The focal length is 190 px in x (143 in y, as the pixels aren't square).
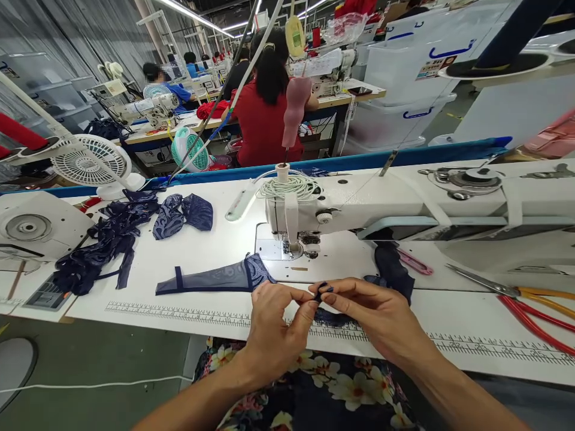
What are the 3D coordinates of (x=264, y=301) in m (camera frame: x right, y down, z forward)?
(-0.029, 0.146, 0.244)

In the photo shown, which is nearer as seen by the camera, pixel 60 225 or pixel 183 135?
pixel 60 225

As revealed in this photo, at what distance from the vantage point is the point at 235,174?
723 millimetres

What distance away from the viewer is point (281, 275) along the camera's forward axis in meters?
0.38

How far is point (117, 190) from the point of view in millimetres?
558

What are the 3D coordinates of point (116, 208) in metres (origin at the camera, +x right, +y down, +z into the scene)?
(-0.512, -0.030, 0.454)

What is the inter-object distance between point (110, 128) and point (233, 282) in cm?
187.5

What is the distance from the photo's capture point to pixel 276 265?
39.1 cm

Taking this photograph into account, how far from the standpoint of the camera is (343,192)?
24.9 cm

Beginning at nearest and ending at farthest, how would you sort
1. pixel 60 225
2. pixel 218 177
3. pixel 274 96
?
pixel 60 225, pixel 218 177, pixel 274 96

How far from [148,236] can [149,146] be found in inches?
54.62

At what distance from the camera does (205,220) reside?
1.527 ft

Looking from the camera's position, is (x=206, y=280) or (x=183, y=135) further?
(x=183, y=135)

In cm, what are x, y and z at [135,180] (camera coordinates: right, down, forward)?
(-58.1, -18.7, 60.2)

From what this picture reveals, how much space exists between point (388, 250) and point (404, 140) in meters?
1.50

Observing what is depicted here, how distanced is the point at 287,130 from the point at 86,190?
1050 millimetres

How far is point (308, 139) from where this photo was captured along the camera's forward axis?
197.3cm

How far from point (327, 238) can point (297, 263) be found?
103mm

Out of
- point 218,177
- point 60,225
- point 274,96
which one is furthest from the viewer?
point 274,96

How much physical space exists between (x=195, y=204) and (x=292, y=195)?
15.80 inches

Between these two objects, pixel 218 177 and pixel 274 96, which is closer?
pixel 218 177

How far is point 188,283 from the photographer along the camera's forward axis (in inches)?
13.62

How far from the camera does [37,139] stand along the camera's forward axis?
314 mm
